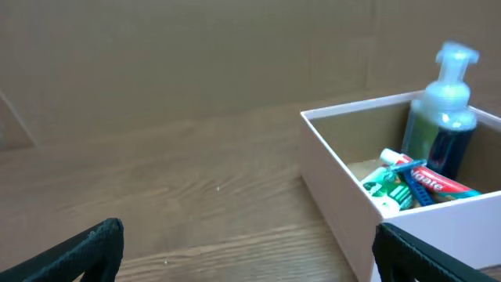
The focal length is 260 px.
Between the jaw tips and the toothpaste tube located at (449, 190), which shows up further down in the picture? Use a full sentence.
The jaw tips are further down in the picture.
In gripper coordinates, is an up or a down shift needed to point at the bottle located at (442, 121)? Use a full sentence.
To aim directly at the bottle located at (442, 121), the end effector must shift, in its own frame, down.
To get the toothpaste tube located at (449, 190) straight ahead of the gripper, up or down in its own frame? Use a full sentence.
In gripper coordinates, pointing straight at the toothpaste tube located at (449, 190) requires the gripper to move down.
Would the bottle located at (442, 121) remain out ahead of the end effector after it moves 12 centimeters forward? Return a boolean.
true
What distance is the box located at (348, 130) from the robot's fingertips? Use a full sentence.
The box located at (348, 130) lies roughly 29.5 centimeters from the fingertips.
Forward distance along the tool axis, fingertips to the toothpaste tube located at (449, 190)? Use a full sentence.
Counting only the direction the gripper points, the toothpaste tube located at (449, 190) is ahead of the jaw tips by 15.4 centimeters.
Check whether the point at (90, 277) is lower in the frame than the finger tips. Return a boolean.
True.
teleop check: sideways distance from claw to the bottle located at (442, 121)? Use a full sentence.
Measured left/right from the fingertips, the bottle located at (442, 121) sits 21.2 centimeters right.
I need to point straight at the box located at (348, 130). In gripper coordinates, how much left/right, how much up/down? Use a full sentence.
To line the gripper up with the box located at (348, 130) in its own frame, it should move 13.5 centimeters right and 6.9 centimeters down.
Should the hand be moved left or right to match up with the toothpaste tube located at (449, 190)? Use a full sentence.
With the gripper as reference, the toothpaste tube located at (449, 190) sits to the right.
